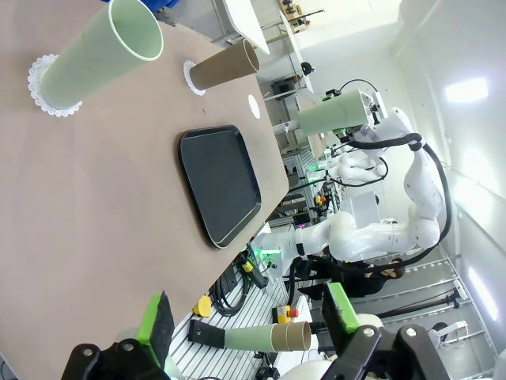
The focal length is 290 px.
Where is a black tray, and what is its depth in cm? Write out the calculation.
Pixel: (222, 182)
Opposite edges: (204, 129), (239, 233)
Size in pixels = √((239 - 204)² + (233 - 129)²) = 110 px
Physical size ≈ 26.0 cm
Depth = focal length × physical size / size in pixels = 290 × 26.0 / 110 = 68.5 cm
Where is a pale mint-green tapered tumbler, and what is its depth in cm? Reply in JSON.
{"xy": [99, 59], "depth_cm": 24.0}
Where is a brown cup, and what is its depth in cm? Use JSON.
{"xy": [234, 62], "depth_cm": 59.9}
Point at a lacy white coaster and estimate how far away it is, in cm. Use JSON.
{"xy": [39, 66], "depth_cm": 27.9}
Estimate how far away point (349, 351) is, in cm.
8.3
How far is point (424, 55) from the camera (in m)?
3.179
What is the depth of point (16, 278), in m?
0.218
